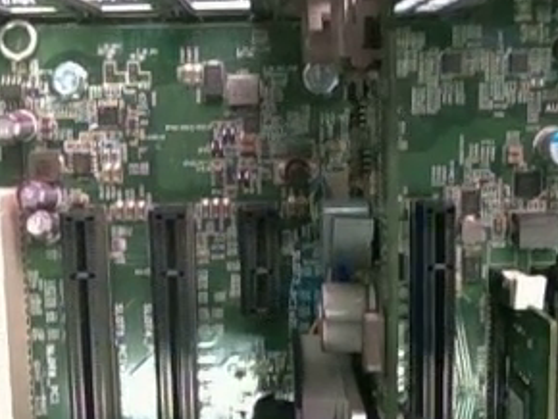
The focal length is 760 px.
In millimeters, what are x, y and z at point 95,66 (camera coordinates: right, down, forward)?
(-42, -33, 174)

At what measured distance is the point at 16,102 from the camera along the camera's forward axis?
0.575 feet

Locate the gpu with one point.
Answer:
(331, 345)

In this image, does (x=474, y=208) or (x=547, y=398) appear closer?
(x=547, y=398)

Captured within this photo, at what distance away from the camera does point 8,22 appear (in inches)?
6.71

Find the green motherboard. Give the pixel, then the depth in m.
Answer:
(193, 191), 0.179 m

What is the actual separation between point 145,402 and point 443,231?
0.270 feet

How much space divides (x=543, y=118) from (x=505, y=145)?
1.1cm

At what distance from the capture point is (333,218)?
0.146m

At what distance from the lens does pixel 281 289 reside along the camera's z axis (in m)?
0.183

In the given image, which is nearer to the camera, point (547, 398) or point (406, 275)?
point (547, 398)

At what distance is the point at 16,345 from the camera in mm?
177

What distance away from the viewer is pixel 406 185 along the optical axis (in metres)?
0.180

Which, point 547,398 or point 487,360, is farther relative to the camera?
point 487,360

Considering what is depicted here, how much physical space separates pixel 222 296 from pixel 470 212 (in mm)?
63

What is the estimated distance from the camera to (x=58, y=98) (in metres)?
0.175

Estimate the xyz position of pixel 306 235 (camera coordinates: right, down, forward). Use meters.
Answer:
(0.007, 0.006, 0.181)

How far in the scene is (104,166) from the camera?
178 millimetres

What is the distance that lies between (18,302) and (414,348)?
0.307 feet
